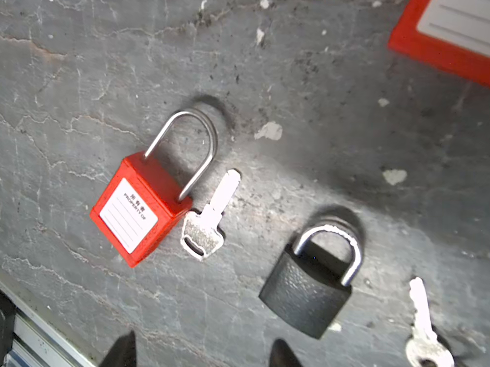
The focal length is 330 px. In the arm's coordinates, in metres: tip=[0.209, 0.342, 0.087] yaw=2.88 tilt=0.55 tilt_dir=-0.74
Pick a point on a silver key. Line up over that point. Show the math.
Silver key: at (200, 239)
Where the gripper would land: (273, 243)
Gap right in the picture ≈ -0.040 m
Gap up in the picture ≈ -0.006 m
Picture right, in the arm's axes = (cos(yaw), sin(yaw)) = (cos(2.88), sin(2.88)) = (-0.966, 0.259)
Picture up, in the arm's axes = (-sin(yaw), cos(yaw)) = (-0.259, -0.966)
Move = gap right × picture right + gap up × picture up = -0.040 × (-0.966, 0.259) + (-0.006) × (-0.259, -0.966) = (0.040, -0.005) m
Target = tip + move = (0.209, 0.342) + (0.040, -0.005) = (0.249, 0.337) m
Distance to move = √(0.040² + (-0.005)²) = 0.040 m
Lined up before the move (within 0.02 m)? 0.040 ≥ 0.02, so no
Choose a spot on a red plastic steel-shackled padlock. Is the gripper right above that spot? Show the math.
Red plastic steel-shackled padlock: at (141, 206)
Where the gripper would land: (273, 243)
Gap right in the picture ≈ -0.063 m
Gap up in the picture ≈ 0.014 m
Picture right, in the arm's axes = (cos(yaw), sin(yaw)) = (cos(2.88), sin(2.88)) = (-0.966, 0.259)
Picture up, in the arm's axes = (-sin(yaw), cos(yaw)) = (-0.259, -0.966)
Move = gap right × picture right + gap up × picture up = -0.063 × (-0.966, 0.259) + 0.014 × (-0.259, -0.966) = (0.057, -0.030) m
Target = tip + move = (0.209, 0.342) + (0.057, -0.030) = (0.266, 0.312) m
Distance to move = √(0.057² + (-0.030)²) = 0.064 m
Lined up (within 0.02 m)? 0.064 ≥ 0.02, so no
